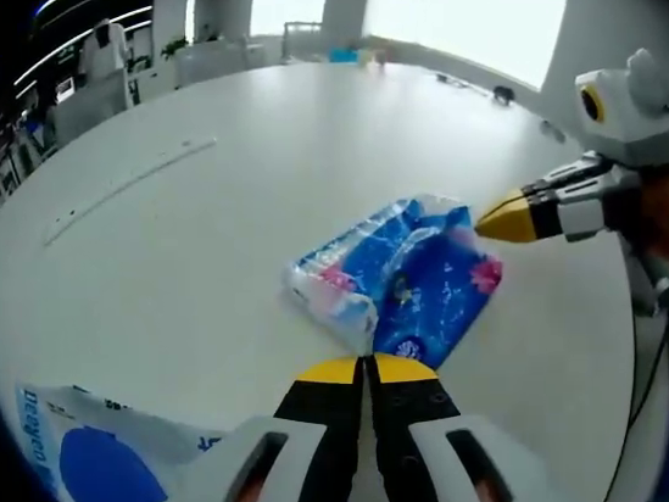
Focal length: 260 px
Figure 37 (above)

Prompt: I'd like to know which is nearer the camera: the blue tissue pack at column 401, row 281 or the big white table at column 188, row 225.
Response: It's the blue tissue pack.

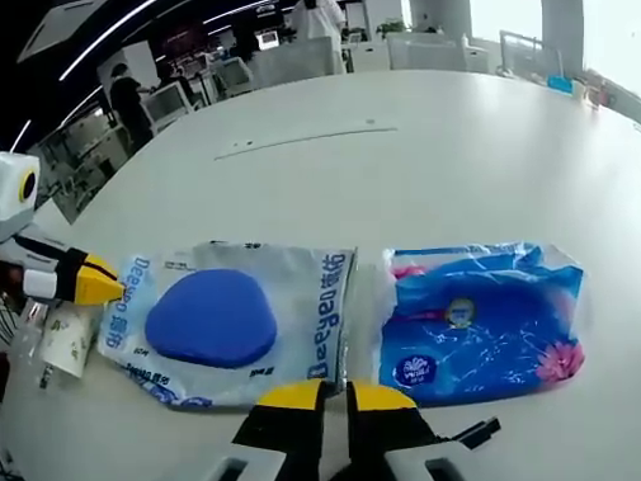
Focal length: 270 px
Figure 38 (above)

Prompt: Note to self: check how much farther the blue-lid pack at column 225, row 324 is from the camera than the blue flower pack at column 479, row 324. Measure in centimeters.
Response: Roughly 3.4 centimetres.

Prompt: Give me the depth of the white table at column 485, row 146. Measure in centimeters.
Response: Looks like 29.5 centimetres.

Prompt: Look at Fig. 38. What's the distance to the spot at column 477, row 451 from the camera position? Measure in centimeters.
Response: About 8.7 centimetres.

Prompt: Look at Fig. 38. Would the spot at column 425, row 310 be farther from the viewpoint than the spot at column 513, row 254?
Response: No.

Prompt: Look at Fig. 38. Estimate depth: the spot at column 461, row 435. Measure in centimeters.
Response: 8.3 centimetres from the camera.

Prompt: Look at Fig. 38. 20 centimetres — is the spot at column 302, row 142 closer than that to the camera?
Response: No.

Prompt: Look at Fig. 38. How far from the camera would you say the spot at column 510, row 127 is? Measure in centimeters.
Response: About 34.0 centimetres.

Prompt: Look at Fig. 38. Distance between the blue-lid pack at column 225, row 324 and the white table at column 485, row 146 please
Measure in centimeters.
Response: About 36.2 centimetres apart.

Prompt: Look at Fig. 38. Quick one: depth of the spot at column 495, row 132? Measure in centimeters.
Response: 32.6 centimetres or so.

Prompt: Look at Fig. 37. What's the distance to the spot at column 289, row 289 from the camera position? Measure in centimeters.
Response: Roughly 16.4 centimetres from the viewpoint.

